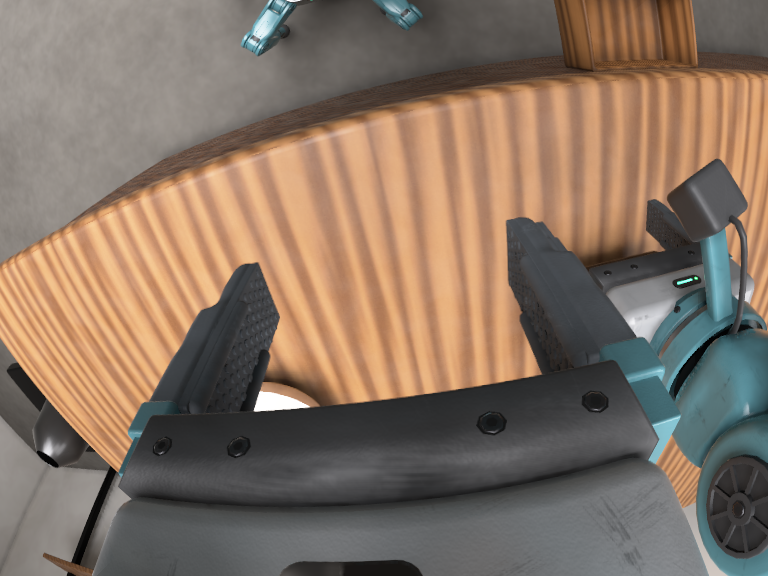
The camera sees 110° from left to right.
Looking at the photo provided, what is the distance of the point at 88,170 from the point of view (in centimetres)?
124.6

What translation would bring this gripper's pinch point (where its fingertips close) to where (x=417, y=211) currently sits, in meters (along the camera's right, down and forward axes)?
(0.038, -0.081, 0.296)

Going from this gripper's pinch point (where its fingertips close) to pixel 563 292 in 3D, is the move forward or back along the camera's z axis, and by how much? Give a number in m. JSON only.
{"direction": "back", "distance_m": 0.055}

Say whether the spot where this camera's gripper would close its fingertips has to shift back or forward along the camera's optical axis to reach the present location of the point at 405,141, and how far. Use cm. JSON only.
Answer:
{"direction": "forward", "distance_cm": 25.2}

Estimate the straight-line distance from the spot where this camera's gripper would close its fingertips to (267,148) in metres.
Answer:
0.322

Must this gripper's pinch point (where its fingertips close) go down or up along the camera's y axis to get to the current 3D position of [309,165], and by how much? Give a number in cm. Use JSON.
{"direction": "up", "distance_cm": 12.8}

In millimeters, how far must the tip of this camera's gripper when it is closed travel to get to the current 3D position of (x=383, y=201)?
303

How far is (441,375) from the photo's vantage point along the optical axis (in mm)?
593

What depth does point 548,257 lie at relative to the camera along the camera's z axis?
112 millimetres

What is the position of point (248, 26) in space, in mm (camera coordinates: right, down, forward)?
(-428, -827, 1026)

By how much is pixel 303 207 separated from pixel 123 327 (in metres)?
0.371

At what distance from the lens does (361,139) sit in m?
0.404

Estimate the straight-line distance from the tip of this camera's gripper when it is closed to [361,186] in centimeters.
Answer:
30.0

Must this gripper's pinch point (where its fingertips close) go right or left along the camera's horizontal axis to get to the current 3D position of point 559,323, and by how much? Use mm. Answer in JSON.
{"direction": "right", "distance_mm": 42}

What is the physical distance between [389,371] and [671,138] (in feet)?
1.683

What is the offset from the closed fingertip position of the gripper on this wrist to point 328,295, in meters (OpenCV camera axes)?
(-0.072, 0.016, 0.358)

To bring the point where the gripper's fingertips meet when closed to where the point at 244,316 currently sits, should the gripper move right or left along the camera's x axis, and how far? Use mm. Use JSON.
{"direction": "left", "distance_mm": 46}

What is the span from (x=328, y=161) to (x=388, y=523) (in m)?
0.410

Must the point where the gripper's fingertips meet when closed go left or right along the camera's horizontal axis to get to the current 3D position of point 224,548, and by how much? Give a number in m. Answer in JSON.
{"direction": "left", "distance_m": 0.023}

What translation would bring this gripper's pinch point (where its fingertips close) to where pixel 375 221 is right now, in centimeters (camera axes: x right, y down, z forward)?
(-1.0, -7.0, 30.3)
